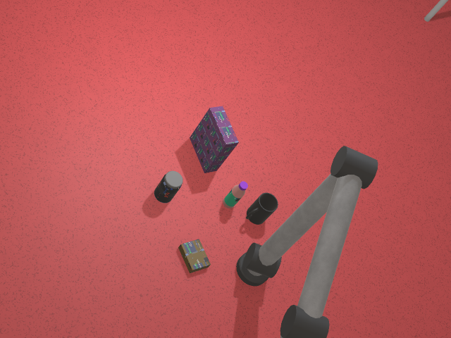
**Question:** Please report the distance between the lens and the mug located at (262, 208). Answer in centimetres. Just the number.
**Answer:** 273

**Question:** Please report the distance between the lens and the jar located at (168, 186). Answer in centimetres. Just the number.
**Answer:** 262

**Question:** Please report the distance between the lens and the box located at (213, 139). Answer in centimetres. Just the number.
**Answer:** 274

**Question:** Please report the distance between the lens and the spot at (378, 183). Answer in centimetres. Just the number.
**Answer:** 315

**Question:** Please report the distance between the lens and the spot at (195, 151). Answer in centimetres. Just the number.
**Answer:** 287

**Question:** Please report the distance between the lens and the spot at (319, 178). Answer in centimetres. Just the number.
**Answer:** 304

